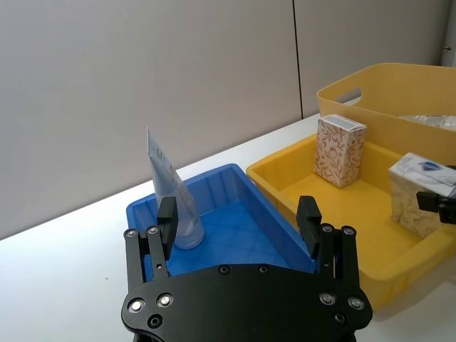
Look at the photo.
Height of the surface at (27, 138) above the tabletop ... 146 mm
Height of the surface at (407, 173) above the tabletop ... 100 mm
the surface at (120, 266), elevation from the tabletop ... 0 mm
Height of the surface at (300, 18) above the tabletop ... 221 mm
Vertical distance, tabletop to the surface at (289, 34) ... 196 mm
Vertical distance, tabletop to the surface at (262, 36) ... 204 mm
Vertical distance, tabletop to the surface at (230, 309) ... 207 mm
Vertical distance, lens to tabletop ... 295 mm
